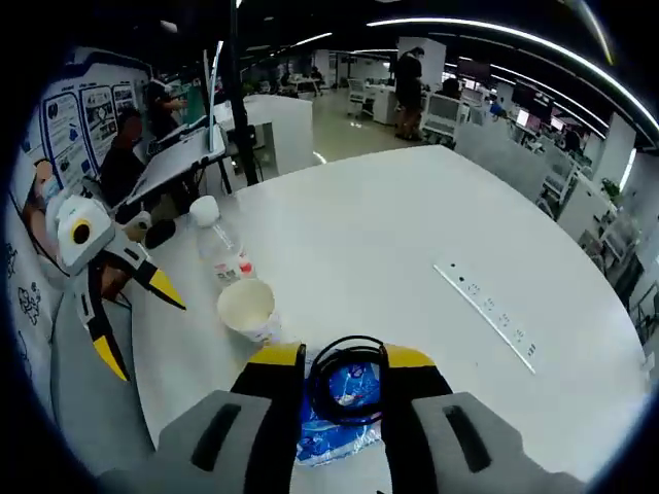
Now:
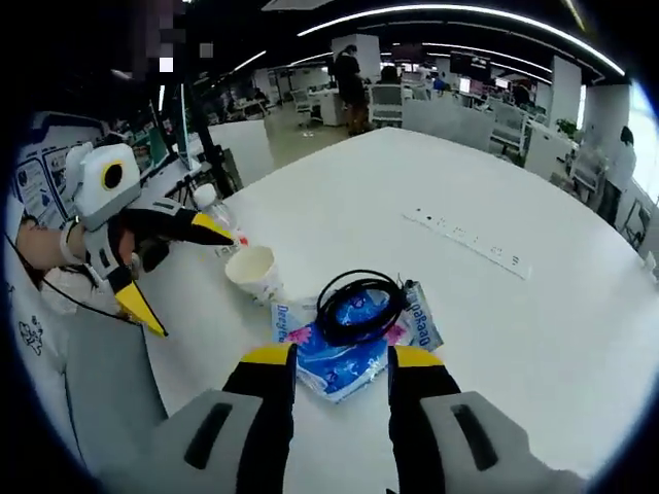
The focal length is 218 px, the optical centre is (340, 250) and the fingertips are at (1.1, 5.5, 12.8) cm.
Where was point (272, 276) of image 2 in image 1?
[268, 326]
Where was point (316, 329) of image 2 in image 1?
[306, 394]
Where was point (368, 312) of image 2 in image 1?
[364, 386]
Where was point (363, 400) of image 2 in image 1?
[341, 470]
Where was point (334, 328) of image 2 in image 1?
[323, 400]
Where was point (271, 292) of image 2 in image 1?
[265, 337]
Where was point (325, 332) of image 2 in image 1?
[314, 402]
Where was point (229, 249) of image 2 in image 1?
[227, 273]
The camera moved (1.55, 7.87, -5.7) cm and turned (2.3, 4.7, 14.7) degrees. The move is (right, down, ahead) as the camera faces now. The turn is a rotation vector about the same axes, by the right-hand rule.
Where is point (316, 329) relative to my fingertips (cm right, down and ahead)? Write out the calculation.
In image 1: (306, 394)
Lens distortion: too large to triangulate
Estimated depth ~ 26.1 cm
Right of the camera ~ -3.0 cm
Down from the camera ~ 10.0 cm
From the fingertips = (right, down, depth) - fingertips = (-3.0, 10.0, 26.1) - (1.1, 5.5, 12.8) = (-4.1, 4.5, 13.3) cm
Between the fingers? no
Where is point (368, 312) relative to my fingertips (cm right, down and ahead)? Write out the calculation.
In image 1: (364, 386)
Lens distortion: too large to triangulate
Estimated depth ~ 27.3 cm
Right of the camera ~ 3.6 cm
Down from the camera ~ 8.1 cm
From the fingertips = (right, down, depth) - fingertips = (3.6, 8.1, 27.3) - (1.1, 5.5, 12.8) = (2.5, 2.6, 14.5) cm
Between the fingers? no
